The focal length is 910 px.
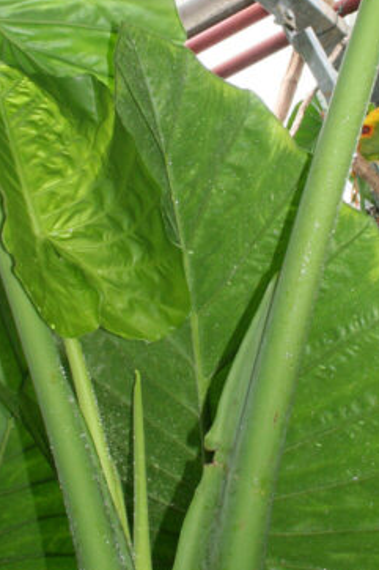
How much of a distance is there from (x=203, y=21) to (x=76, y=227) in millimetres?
3096

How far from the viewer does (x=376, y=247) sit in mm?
667

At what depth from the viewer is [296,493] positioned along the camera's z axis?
2.35 feet

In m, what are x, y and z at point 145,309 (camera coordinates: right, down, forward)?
(-0.03, 0.02, 0.66)

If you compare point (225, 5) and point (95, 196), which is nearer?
point (95, 196)

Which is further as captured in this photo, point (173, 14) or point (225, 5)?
point (225, 5)

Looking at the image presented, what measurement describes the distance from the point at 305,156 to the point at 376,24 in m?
0.16

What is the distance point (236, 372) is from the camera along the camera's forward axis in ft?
1.90

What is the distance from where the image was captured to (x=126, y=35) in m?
0.65

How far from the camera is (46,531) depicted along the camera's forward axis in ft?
3.17

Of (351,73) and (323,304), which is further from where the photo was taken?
(323,304)

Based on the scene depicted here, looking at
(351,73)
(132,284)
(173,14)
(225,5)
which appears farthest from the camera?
(225,5)

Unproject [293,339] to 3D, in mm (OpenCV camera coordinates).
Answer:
(58, 30, 517)

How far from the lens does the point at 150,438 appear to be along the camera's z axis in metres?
0.79

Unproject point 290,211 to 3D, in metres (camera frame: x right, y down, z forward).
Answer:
(0.08, -0.06, 0.71)

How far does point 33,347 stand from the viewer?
63 centimetres

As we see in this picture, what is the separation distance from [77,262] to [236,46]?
3.79 metres

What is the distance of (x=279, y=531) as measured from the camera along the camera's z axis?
2.41 ft

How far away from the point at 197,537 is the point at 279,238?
263 millimetres

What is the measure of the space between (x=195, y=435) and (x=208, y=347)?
0.08 m

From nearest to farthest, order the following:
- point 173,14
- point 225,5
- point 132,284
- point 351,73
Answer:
1. point 351,73
2. point 132,284
3. point 173,14
4. point 225,5

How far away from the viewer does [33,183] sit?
0.66 m

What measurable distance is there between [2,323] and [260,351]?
44 centimetres
